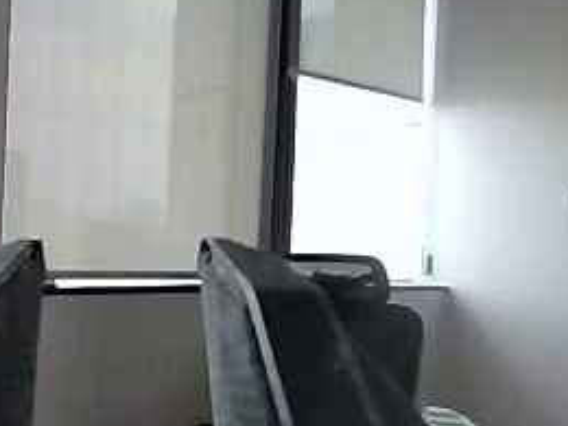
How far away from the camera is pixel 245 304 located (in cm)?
7.2

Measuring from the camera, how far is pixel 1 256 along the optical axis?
7.9cm

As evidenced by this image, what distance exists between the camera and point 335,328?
7.1cm

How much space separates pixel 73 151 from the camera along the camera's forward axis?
1.797 m

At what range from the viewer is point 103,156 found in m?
1.871
